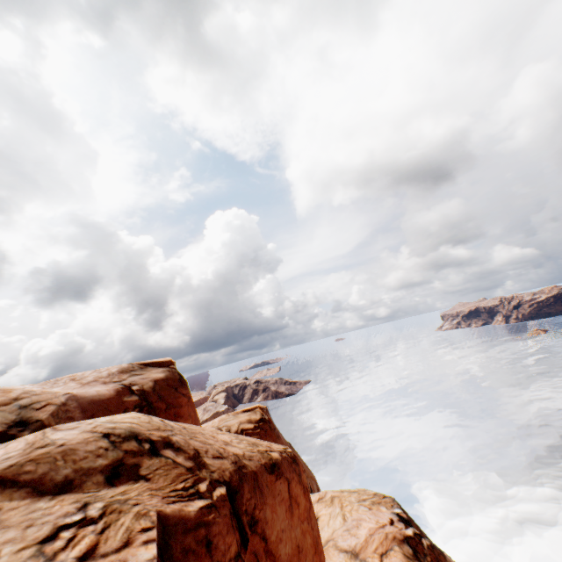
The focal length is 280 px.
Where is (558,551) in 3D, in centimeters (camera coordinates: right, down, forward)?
(2796, 2725, 2827)

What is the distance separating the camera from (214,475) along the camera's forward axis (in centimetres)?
975

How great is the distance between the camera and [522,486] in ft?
124

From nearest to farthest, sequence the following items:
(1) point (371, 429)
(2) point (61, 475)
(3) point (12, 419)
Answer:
(2) point (61, 475) < (3) point (12, 419) < (1) point (371, 429)

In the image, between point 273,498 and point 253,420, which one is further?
point 253,420

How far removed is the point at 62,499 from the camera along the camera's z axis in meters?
6.88

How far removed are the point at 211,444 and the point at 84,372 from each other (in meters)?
11.2

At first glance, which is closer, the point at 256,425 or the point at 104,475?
the point at 104,475

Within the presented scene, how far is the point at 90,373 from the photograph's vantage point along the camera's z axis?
1744 cm

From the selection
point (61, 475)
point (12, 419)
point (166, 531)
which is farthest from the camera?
point (12, 419)

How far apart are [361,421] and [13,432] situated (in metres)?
79.1

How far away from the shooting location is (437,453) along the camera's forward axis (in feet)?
168

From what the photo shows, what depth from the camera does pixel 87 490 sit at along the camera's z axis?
7.36 meters

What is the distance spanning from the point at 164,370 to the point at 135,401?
186 inches

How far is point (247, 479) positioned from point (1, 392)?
1164cm

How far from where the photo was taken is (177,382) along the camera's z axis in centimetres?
1953

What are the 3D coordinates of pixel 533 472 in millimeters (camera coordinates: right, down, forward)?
(35938, 27312, 40000)

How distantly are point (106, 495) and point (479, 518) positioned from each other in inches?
1832

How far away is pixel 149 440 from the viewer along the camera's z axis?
982 centimetres

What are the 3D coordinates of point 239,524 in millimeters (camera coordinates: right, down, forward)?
(-1316, 7690, 8867)

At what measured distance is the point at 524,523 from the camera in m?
32.4

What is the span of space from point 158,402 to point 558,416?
71755mm

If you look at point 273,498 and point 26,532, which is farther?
point 273,498
